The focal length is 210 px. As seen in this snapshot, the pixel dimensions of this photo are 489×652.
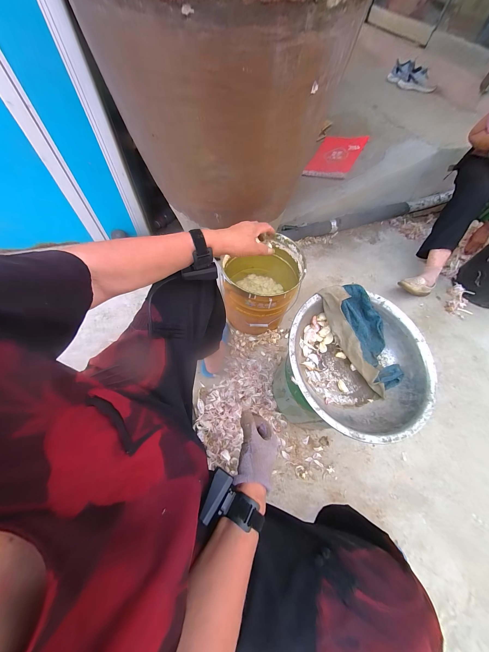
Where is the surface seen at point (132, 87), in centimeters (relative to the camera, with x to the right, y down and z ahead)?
(-29.5, -62.4, 56.1)

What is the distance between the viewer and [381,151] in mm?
1420

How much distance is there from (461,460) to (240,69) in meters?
1.44

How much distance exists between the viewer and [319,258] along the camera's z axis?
1.27m

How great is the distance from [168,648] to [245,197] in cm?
95.7

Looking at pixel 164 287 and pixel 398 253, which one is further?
pixel 398 253

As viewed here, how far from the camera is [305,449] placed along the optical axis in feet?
2.63

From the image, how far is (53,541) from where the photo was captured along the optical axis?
14.3 centimetres

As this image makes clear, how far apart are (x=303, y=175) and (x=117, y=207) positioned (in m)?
1.17

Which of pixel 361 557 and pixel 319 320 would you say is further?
pixel 319 320

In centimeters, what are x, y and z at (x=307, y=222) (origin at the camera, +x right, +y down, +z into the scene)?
(40.2, -66.1, 136.7)

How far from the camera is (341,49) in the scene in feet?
1.69

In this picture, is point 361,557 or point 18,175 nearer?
point 361,557

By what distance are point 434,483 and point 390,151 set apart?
182.3cm

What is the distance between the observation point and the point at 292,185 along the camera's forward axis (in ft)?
2.49

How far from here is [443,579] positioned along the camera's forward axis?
0.68 m

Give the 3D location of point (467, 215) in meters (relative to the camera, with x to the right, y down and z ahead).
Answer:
(1.049, -0.518, 1.005)

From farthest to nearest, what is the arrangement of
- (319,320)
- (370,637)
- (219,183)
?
(219,183)
(319,320)
(370,637)

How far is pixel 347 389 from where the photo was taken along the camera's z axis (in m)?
0.54

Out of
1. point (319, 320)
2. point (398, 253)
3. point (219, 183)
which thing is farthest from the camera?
point (398, 253)

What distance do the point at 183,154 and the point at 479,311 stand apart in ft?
5.29

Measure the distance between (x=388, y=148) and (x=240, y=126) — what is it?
1.41 m

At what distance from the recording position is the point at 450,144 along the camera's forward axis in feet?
4.15
